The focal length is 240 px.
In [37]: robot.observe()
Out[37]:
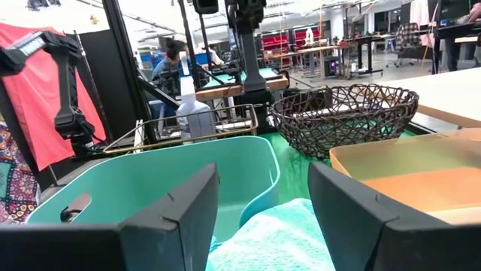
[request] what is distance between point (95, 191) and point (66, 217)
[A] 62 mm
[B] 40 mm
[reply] A
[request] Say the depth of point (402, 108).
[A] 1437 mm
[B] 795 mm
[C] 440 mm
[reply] C
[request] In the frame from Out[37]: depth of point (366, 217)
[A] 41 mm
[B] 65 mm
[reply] B
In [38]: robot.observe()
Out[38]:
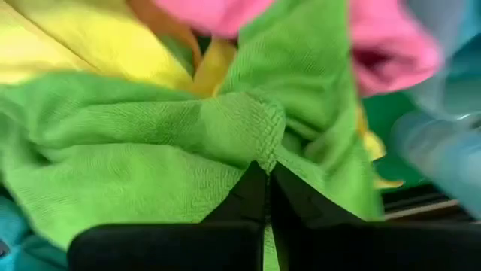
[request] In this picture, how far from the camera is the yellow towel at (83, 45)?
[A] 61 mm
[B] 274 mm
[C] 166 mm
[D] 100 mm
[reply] C
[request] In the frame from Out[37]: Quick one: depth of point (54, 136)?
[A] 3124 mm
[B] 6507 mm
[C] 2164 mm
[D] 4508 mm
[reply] A
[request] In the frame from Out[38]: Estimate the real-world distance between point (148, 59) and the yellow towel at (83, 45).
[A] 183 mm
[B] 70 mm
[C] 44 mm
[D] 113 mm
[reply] C
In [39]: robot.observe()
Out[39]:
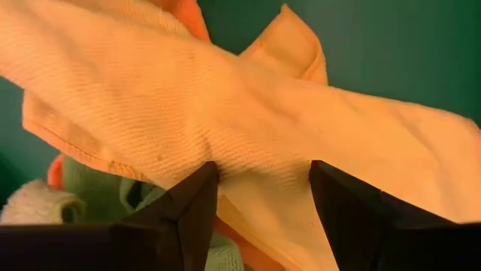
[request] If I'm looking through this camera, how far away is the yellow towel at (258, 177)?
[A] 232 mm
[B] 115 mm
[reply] B
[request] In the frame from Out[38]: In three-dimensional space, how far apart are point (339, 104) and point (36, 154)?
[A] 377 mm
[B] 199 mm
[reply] B
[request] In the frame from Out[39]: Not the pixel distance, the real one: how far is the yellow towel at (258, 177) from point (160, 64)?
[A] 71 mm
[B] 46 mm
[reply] A
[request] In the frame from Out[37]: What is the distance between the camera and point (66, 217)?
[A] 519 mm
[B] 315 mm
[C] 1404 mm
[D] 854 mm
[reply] B
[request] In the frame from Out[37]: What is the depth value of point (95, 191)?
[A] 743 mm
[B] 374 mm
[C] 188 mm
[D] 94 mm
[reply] B
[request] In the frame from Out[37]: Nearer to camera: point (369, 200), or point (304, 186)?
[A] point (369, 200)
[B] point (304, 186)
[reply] A
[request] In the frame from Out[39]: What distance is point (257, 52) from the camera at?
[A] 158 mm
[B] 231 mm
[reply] A
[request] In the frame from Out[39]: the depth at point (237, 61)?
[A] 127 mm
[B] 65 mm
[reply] A
